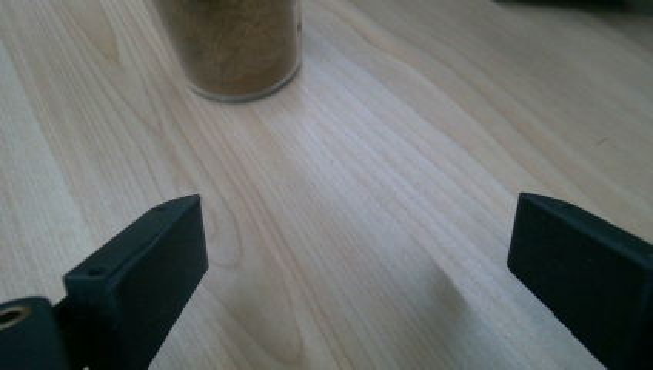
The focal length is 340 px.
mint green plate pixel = not in this picture
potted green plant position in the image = not in view
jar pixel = (234, 47)
